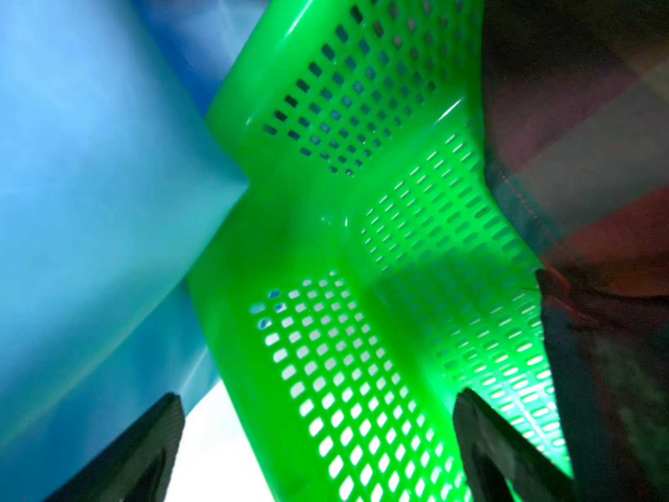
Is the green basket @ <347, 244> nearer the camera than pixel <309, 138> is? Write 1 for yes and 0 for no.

0

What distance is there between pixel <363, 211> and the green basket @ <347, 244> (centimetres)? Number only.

2.5

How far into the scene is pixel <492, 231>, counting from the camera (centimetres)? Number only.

17.0

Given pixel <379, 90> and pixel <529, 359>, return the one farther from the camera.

pixel <529, 359>

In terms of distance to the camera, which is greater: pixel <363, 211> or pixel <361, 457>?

pixel <363, 211>

